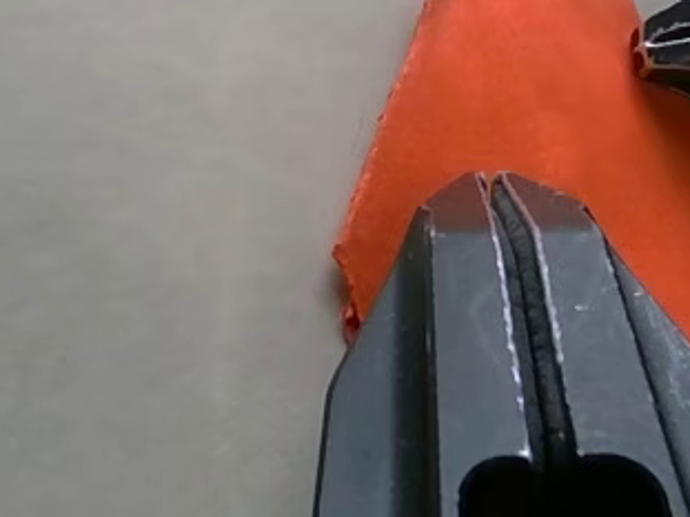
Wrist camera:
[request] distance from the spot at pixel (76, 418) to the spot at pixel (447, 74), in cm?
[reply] About 5.8 centimeters apart.
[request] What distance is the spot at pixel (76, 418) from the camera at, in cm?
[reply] Approximately 8.7 centimeters.
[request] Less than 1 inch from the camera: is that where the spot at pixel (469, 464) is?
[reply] no
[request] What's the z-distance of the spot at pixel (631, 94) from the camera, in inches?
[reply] The depth is 4.9 inches.
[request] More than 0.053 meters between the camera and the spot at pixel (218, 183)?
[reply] yes
